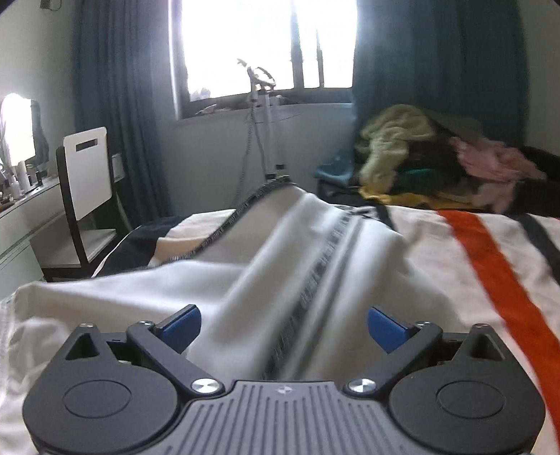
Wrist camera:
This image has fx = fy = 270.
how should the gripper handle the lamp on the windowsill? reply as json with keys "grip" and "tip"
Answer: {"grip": "gentle", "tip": "hold it steady and watch the cord so it doesn't tip over"}
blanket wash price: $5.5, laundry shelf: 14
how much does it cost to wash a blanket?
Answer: washing a blanket costs $5.5.
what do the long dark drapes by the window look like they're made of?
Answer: some kind of fabric
the depth at the striped bed at x=498, y=252 in centimeters? Round it. Answer in a sentence.
Answer: The distance from the camera to the striped bed at x=498, y=252 is 37 centimetres.
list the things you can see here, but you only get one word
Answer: bedding
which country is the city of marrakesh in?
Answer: morocco
